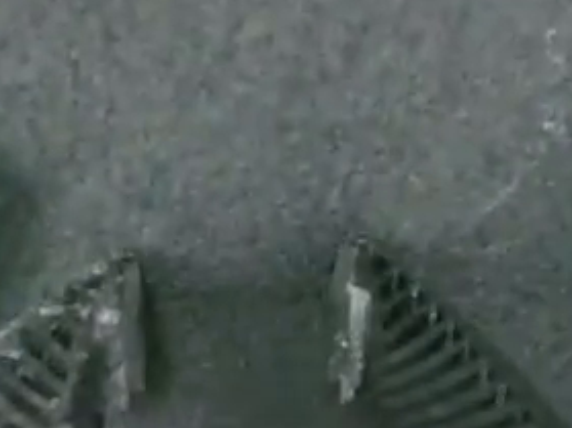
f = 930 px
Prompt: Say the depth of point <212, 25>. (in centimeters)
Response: 11.3

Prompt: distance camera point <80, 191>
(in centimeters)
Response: 11.8

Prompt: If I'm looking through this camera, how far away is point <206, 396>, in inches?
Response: 5.0

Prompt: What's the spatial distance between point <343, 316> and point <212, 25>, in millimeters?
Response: 39

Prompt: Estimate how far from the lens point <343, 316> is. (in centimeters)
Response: 11.5

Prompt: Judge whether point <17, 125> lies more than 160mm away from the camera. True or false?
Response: False.

